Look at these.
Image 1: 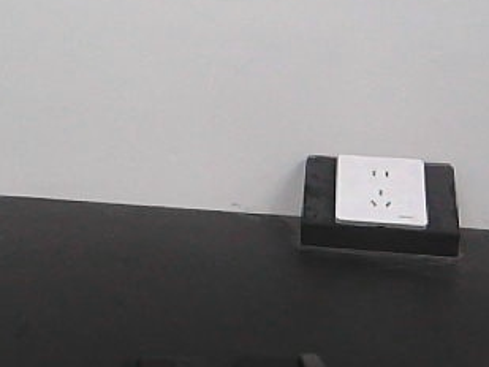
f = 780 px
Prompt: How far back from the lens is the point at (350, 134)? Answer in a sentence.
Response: In this image, the depth of the point at (350, 134) is roughly 808 mm.

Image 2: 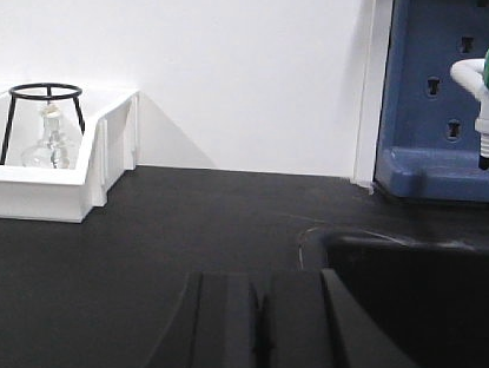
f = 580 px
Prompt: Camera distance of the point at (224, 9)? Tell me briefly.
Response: The point at (224, 9) sits 779 mm from the camera.

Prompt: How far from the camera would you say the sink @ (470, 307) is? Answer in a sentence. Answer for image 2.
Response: By my estimate, the sink @ (470, 307) is 651 mm from the camera.

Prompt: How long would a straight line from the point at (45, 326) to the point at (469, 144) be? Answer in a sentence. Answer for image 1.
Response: The Euclidean distance from the point at (45, 326) to the point at (469, 144) measures 463 mm.

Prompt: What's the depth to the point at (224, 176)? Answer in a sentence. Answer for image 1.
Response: From the lens, the point at (224, 176) is about 833 mm away.

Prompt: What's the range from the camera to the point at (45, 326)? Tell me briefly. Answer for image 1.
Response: The depth of the point at (45, 326) is 565 mm.

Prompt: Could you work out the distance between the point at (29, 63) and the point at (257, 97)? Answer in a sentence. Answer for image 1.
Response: The Euclidean distance from the point at (29, 63) to the point at (257, 97) measures 241 mm.

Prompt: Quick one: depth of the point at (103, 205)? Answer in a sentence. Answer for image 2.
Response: From where the picture was taken, the point at (103, 205) is about 693 mm away.

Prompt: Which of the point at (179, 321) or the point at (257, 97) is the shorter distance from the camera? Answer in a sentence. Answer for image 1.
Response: Of the point at (179, 321) and the point at (257, 97), the shallower in depth is the point at (179, 321).

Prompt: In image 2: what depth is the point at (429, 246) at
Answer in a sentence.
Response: Along the camera's viewing axis, the point at (429, 246) is 638 mm out.

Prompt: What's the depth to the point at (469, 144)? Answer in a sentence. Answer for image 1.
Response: The estimated depth of the point at (469, 144) from the camera is 801 mm.

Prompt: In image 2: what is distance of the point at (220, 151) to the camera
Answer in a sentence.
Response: The point at (220, 151) appears at a camera distance of 847 mm.

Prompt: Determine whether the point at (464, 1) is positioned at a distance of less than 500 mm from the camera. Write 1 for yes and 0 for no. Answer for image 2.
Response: 0

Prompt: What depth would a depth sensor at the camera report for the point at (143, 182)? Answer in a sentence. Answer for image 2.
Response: Relative to the camera, the point at (143, 182) sits at a depth of 789 mm.

